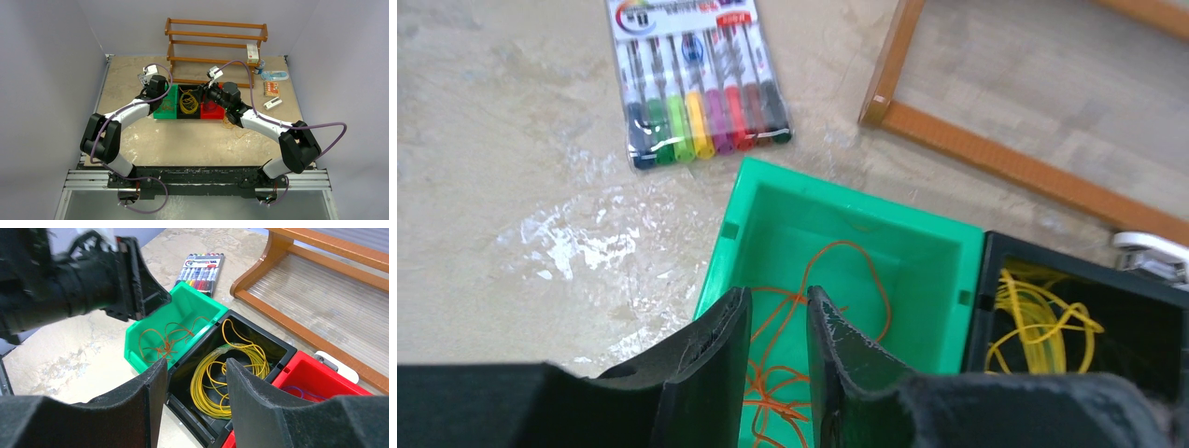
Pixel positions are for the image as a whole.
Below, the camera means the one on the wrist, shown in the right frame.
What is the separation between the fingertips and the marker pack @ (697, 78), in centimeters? 17.3 centimetres
